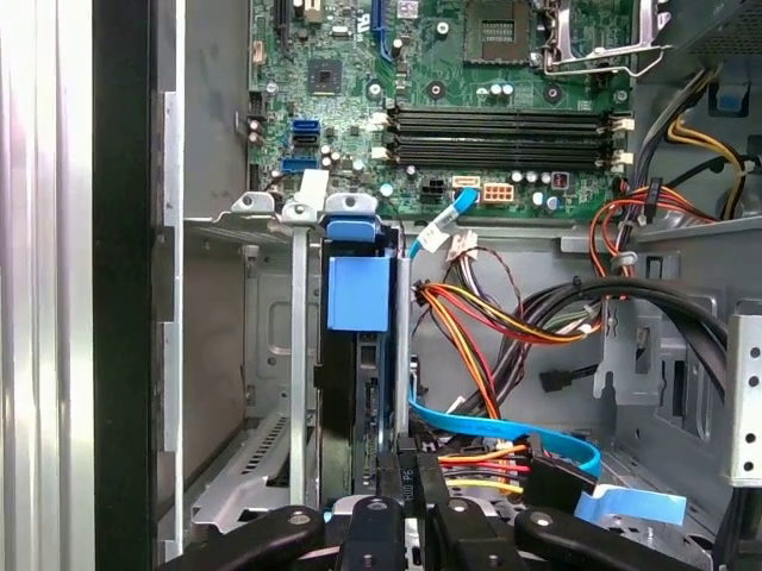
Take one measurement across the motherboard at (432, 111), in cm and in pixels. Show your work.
Real size ≈ 24.3 cm
Edge pixels: (249, 111), (628, 111)
Size in the image = 628 − 249 = 379 px
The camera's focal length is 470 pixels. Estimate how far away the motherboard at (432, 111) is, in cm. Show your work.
Depth = focal length × real size ÷ size in the image = 470 × 24.3 ÷ 379 = 30.1 cm
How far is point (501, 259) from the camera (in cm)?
31.8
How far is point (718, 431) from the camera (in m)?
0.219
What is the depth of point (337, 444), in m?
0.174
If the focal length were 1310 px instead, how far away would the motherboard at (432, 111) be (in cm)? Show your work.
Depth = focal length × real size ÷ size in the image = 1310 × 24.3 ÷ 379 = 84.0 cm
